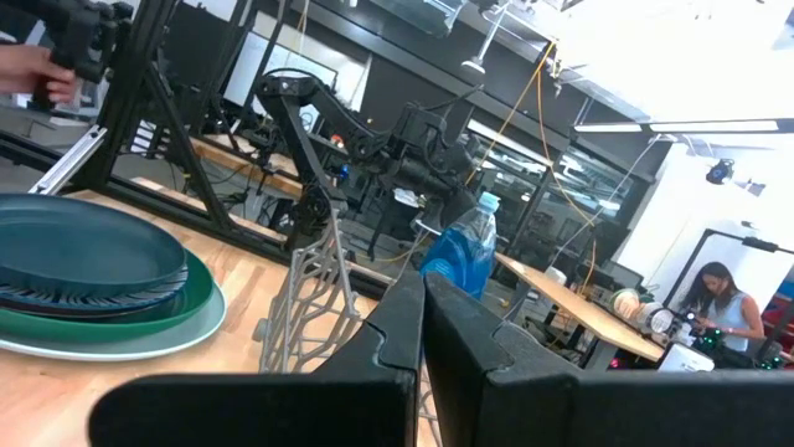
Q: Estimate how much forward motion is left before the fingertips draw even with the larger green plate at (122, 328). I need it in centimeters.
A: roughly 18.3 cm
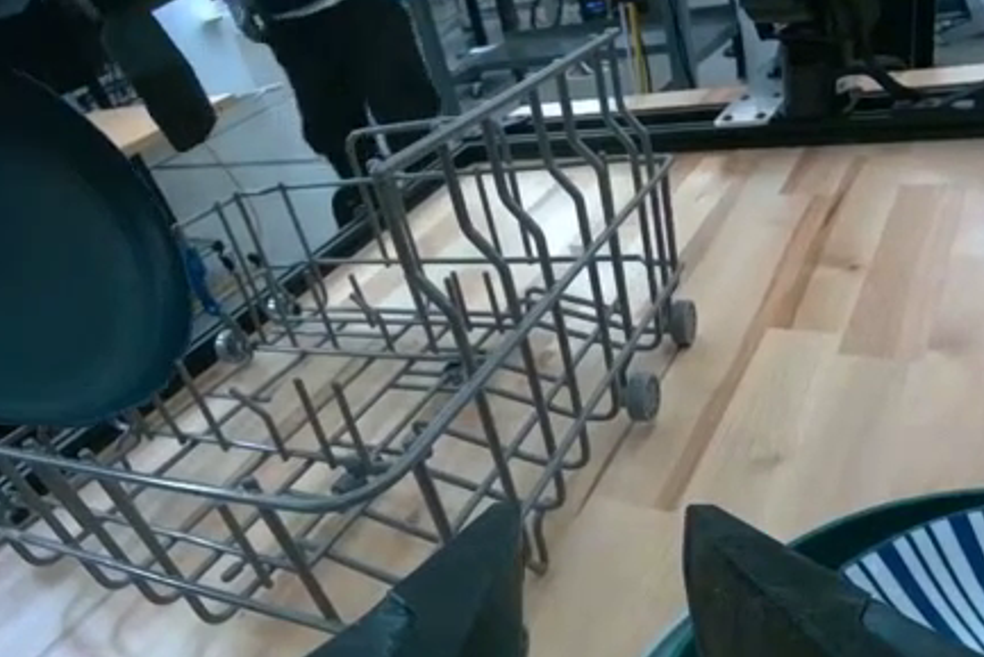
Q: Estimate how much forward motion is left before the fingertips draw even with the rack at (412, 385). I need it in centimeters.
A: roughly 35.2 cm
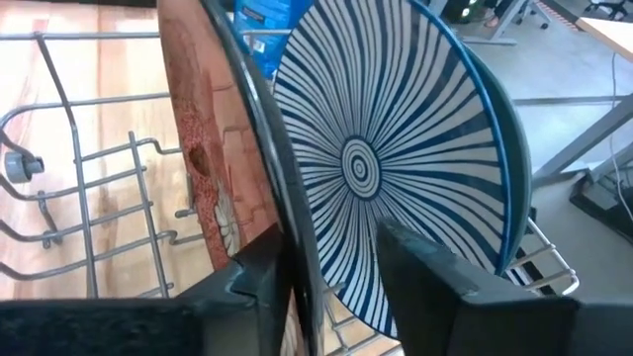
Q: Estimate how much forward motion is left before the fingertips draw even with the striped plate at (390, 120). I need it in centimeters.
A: roughly 7.9 cm
